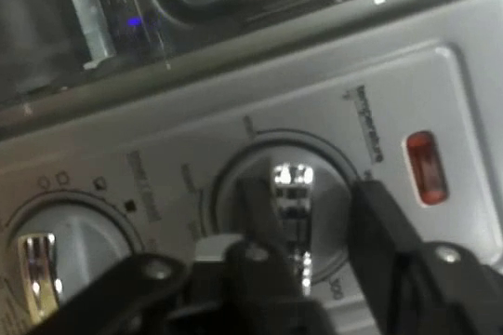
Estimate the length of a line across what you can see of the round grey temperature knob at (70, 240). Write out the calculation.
True size: about 2.7 cm
Edge pixels: (20, 278), (106, 215)
Size in the image = sqrt((106 - 20)^2 + (278 - 215)^2) = 107 px
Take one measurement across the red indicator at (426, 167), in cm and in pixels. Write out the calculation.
True size: about 1.9 cm
Edge pixels: (416, 132), (437, 202)
Size in the image = sqrt((437 - 416)^2 + (202 - 132)^2) = 73 px
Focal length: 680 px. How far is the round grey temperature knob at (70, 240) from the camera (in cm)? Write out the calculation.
Distance = focal length * true size / size in the image = 680 * 2.7 / 107 = 17.2 cm
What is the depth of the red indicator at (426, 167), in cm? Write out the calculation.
Distance = focal length * true size / size in the image = 680 * 1.9 / 73 = 17.7 cm
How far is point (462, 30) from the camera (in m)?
0.17
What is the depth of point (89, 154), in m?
0.18
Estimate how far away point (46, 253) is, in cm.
17.2
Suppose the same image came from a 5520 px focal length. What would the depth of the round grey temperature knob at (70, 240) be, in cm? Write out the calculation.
Distance = focal length * true size / size in the image = 5520 * 2.7 / 107 = 139.3 cm
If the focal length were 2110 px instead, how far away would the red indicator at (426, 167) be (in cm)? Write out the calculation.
Distance = focal length * true size / size in the image = 2110 * 1.9 / 73 = 54.9 cm
